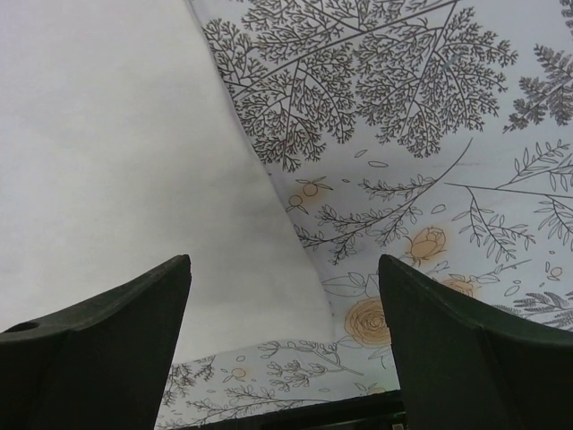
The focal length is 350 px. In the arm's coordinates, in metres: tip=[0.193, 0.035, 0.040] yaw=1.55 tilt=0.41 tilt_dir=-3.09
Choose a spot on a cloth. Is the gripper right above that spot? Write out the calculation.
Cloth: at (130, 167)
Spot straight below the gripper: (286, 230)
Error right in the image ≈ -0.071 m
Error up in the image ≈ 0.033 m
Image right, in the arm's axes = (cos(yaw), sin(yaw)) = (cos(1.55), sin(1.55)) = (0.021, 1.000)
Image up, in the arm's axes = (-sin(yaw), cos(yaw)) = (-1.000, 0.021)
Move = error right × image right + error up × image up = -0.071 × (0.021, 1.000) + 0.033 × (-1.000, 0.021) = (-0.034, -0.070) m
New position = tip + move = (0.193, 0.035) + (-0.034, -0.070) = (0.159, -0.035) m
Distance to move = √((-0.034)² + (-0.070)²) = 0.078 m
Lined up (within 0.02 m)? 0.078 ≥ 0.02, so no
